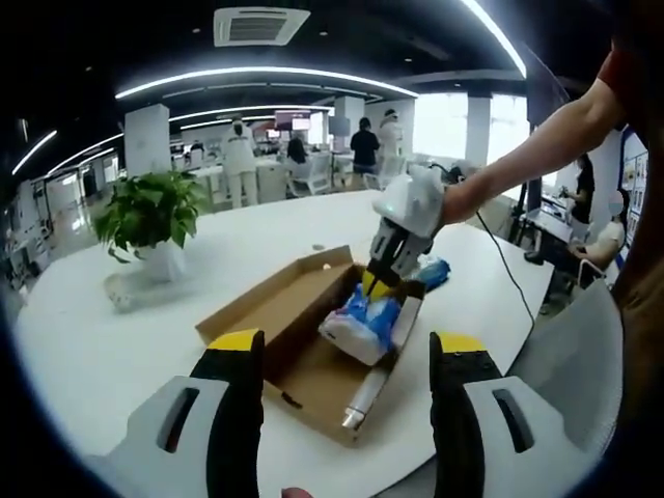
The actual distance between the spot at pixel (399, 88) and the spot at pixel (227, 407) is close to 6.42 m.
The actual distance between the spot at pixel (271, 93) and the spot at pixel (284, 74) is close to 1.34 m.
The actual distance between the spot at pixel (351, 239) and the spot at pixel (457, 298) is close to 0.40 m.
